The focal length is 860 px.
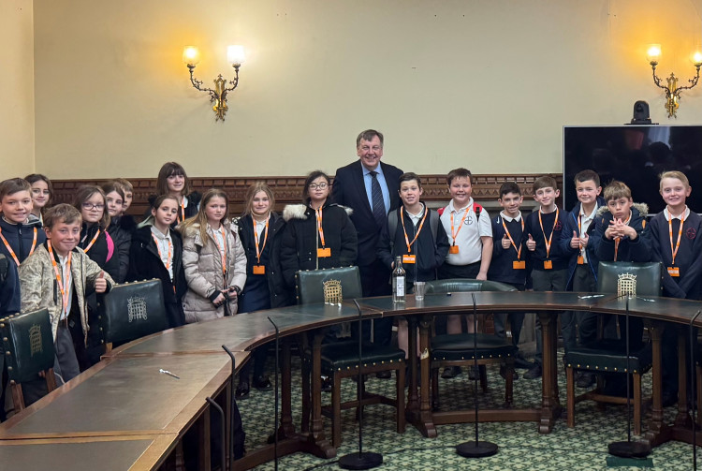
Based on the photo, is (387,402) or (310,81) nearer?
(387,402)

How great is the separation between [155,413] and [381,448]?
7.82 ft

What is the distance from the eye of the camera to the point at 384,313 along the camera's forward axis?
16.3ft

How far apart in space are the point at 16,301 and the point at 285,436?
1684 mm

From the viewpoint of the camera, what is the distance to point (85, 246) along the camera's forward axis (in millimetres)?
5664

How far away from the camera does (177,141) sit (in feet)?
26.9

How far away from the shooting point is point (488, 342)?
5.55m

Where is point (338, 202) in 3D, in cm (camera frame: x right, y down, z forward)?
(-10, -26, 678)

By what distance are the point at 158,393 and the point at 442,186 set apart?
5507mm

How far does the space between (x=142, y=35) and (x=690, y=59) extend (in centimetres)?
526

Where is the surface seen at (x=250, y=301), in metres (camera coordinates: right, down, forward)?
(-0.75, 0.49, 6.40)

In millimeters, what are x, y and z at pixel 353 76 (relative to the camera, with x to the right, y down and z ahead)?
(22, -1524, 8250)

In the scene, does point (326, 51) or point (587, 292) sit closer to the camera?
point (587, 292)

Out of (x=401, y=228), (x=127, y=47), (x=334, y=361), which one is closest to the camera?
(x=334, y=361)

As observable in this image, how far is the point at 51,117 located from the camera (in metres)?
8.19

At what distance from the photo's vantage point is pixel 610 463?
15.0 ft

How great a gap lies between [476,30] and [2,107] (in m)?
4.42

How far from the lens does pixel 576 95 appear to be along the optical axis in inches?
328

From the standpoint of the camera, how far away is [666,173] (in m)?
5.87

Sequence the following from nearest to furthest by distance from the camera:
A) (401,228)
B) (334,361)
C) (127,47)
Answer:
(334,361) → (401,228) → (127,47)

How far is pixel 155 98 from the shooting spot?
26.9 feet

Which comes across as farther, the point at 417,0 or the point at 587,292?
the point at 417,0

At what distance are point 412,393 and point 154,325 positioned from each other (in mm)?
1685
